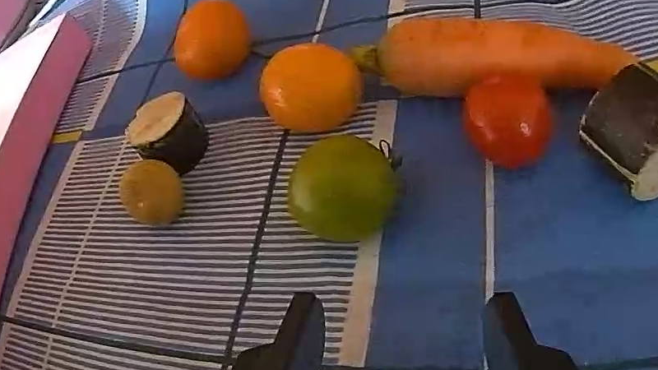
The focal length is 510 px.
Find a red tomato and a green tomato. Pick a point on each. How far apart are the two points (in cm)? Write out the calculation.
Red tomato: pixel (508, 121), depth ≈ 15.2 cm
Green tomato: pixel (341, 187), depth ≈ 14.7 cm
Offset in the image plane ≈ 5.4 cm
Depth offset = 15.2 − 14.7 = 0.5 cm
Distance = √(offset in the image plane² + depth offset²) = √(5.4² + 0.5²) = 5.4 cm
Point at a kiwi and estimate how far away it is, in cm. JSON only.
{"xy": [152, 191], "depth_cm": 17.4}
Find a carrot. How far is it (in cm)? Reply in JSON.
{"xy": [496, 57], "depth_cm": 16.5}
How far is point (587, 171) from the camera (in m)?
0.153
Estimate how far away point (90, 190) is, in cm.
20.8
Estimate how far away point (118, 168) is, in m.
0.212
